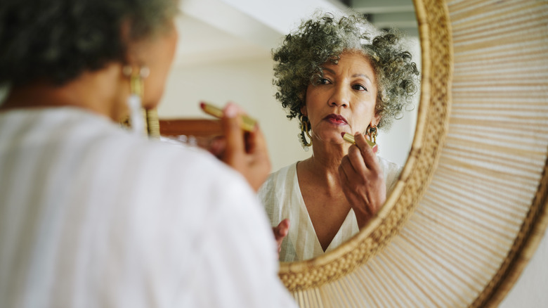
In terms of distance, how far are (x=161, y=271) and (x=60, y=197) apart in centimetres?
9

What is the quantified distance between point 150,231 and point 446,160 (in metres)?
0.39

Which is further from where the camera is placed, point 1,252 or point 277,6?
point 277,6

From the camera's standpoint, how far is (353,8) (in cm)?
58

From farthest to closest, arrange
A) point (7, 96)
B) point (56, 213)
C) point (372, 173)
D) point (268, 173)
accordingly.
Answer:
1. point (372, 173)
2. point (268, 173)
3. point (7, 96)
4. point (56, 213)

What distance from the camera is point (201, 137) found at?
548 mm

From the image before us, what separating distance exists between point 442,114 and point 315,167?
17 centimetres

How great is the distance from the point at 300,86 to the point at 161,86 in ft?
0.72

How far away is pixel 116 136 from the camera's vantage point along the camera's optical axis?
1.09ft

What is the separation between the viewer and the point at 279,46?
1.95ft

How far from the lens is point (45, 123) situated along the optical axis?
0.34 metres

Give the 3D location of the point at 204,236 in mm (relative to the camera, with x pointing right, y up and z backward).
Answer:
(-48, -57, -323)

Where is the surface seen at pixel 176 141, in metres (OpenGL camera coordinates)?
(-0.12, 0.02, -0.59)

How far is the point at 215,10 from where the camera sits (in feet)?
1.88

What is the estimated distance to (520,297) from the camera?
0.65 metres

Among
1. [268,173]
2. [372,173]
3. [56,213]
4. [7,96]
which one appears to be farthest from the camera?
[372,173]

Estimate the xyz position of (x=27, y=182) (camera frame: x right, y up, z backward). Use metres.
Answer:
(-0.18, -0.02, -0.33)

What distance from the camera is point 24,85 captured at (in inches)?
14.9

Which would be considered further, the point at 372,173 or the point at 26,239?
the point at 372,173

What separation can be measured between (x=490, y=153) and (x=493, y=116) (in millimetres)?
45

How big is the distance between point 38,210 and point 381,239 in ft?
1.29

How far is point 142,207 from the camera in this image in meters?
0.32
